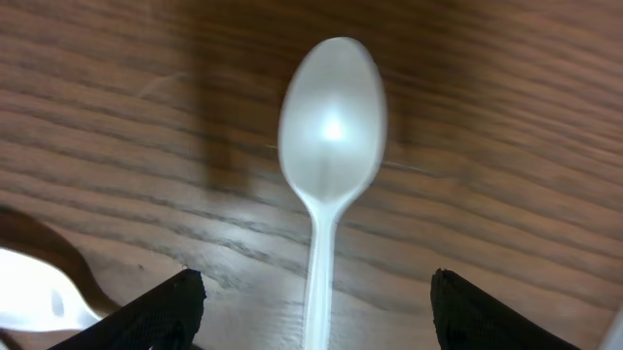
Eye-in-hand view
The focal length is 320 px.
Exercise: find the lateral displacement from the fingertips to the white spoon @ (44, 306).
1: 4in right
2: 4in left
2
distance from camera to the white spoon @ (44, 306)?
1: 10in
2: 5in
2
